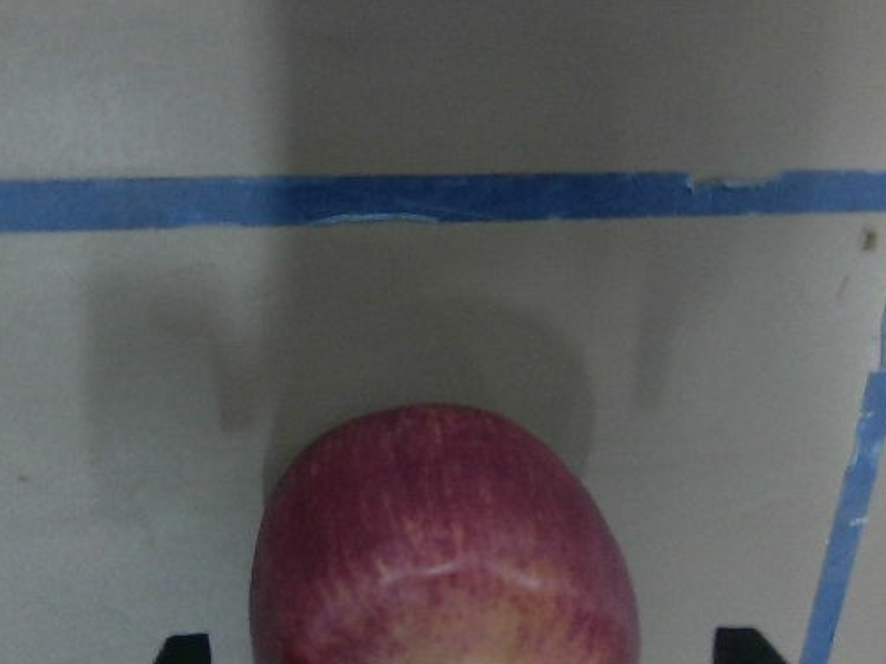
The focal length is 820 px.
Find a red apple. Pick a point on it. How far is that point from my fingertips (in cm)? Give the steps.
Where the fingertips would meet: at (456, 648), depth ≈ 16.0 cm
Red apple: at (445, 629), depth ≈ 13.3 cm
Ahead = object depth − fingertip depth = 13.3 − 16.0 = -2.7 cm
Right of the fingertips ≈ -0.4 cm
Down from the fingertips ≈ -1.3 cm
Total distance = √(ahead² + right² + down²) = √((-2.7)² + (-0.4)² + (-1.3)²) = 3.0 cm
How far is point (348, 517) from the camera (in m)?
0.15
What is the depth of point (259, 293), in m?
0.17
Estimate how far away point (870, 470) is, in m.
0.22
